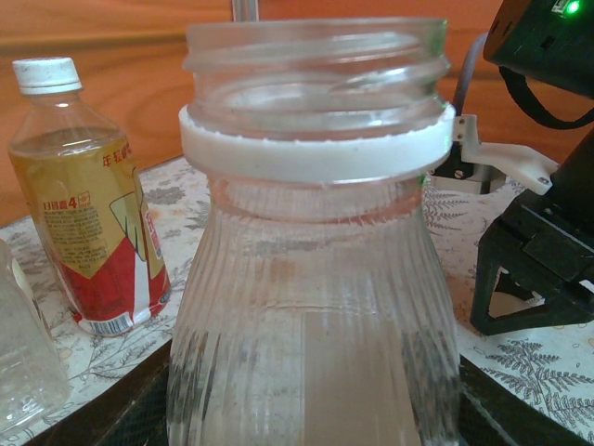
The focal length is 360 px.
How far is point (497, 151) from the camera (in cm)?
22.5
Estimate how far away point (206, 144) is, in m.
0.063
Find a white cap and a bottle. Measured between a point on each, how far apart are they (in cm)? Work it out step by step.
White cap: at (52, 74), depth ≈ 19.6 cm
Bottle: at (71, 155), depth ≈ 20.2 cm
Gap in the image plane ≈ 4.4 cm
Depth gap = 20.2 − 19.6 = 0.6 cm
Distance = √(gap in the image plane² + depth gap²) = √(4.4² + 0.6²) = 4.4 cm
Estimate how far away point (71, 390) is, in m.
0.226
